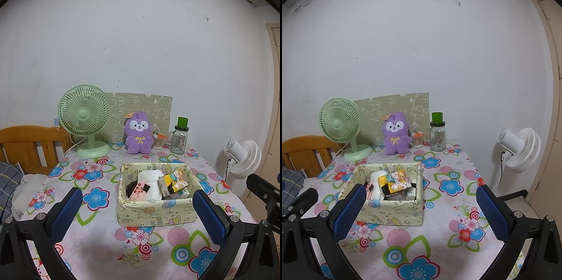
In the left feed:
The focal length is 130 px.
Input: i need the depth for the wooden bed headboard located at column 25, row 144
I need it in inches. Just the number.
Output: 25.7
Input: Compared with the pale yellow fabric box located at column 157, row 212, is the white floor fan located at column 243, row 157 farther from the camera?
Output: yes
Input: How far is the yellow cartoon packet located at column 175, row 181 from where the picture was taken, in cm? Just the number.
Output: 30.0
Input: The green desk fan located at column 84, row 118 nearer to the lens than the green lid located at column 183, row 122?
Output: yes
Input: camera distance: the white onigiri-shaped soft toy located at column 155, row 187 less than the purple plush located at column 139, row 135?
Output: yes
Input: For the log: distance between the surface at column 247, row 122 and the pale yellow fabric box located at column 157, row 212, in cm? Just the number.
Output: 106.8
